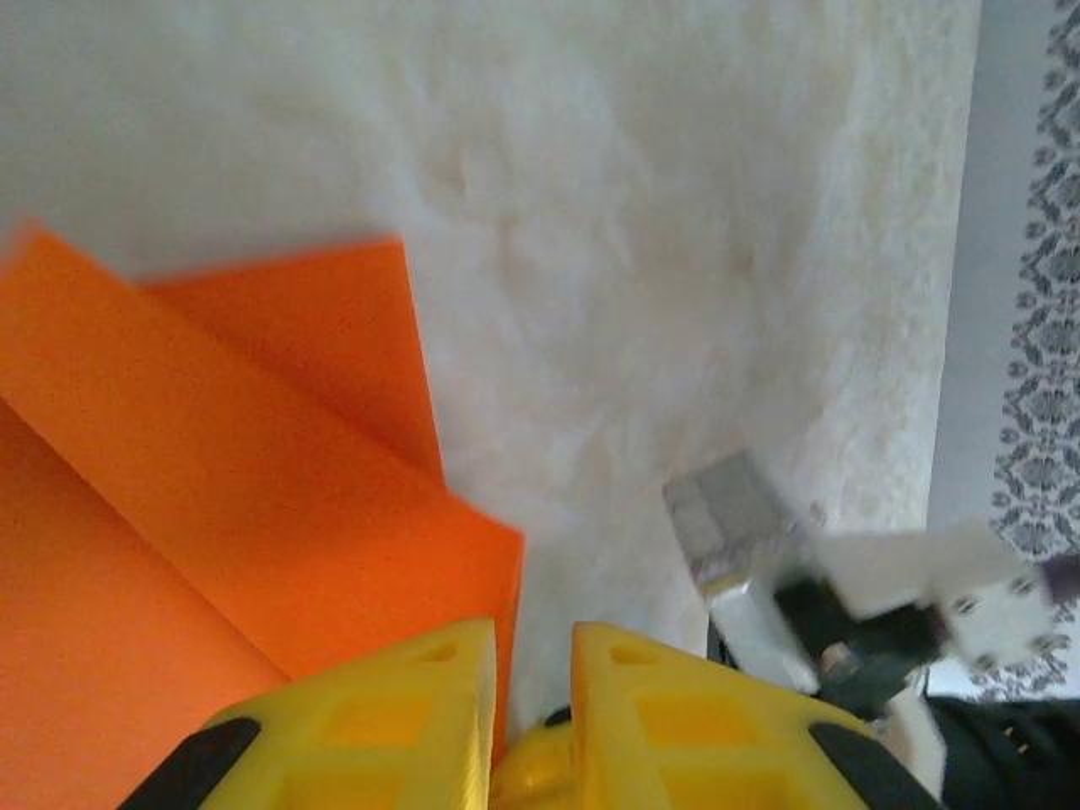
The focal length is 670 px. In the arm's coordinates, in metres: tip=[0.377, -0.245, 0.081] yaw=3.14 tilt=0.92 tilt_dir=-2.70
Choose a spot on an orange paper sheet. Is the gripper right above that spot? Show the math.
Orange paper sheet: at (324, 586)
Spot straight below the gripper: (311, 562)
Error right in the image: about 0.003 m
Error up in the image: about -0.006 m
Image right, in the arm's axes = (cos(yaw), sin(yaw)) = (cos(3.14), sin(3.14)) = (-1.000, 0.002)
Image up, in the arm's axes = (-sin(yaw), cos(yaw)) = (-0.002, -1.000)
Move = error right * image right + error up * image up = 0.003 * (-1.000, 0.002) + (-0.006) * (-0.002, -1.000) = (-0.003, 0.006) m
Goal = tip + move = (0.377, -0.245) + (-0.003, 0.006) = (0.374, -0.239) m
Distance to move = sqrt((-0.003)^2 + 0.006^2) = 0.007 m
Lined up (within 0.02 m)? 0.007 < 0.02, so yes
